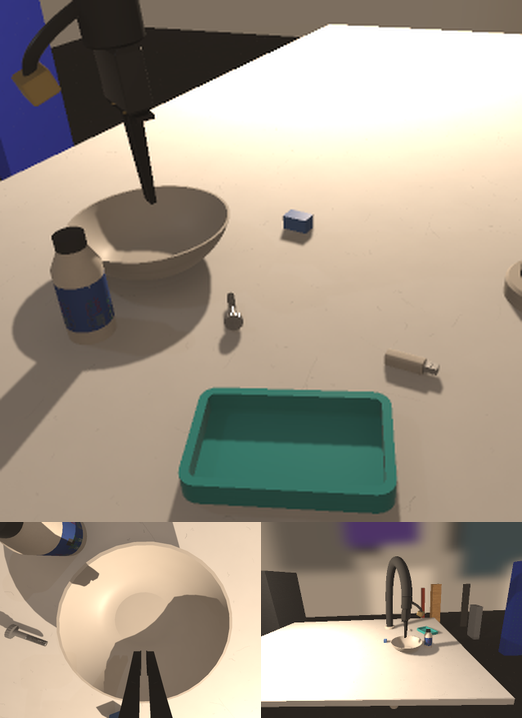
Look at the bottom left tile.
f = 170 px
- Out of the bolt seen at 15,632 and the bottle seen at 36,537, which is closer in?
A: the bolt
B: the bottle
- B: the bottle
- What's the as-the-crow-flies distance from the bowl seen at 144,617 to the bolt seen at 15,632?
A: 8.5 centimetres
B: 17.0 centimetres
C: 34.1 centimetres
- B: 17.0 centimetres
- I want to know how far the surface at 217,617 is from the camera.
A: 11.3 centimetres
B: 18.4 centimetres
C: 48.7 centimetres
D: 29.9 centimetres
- B: 18.4 centimetres
